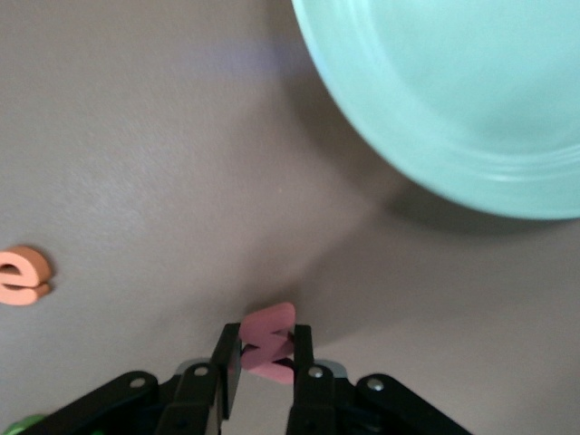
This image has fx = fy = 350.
At what distance from the camera does the green plate at pixel (471, 100) appear?
around 139 millimeters
Distance of the spot at (153, 80) from the lens?
around 143 millimeters
Does the gap between the lens and the spot at (140, 211) exceed 200 millimeters?
no
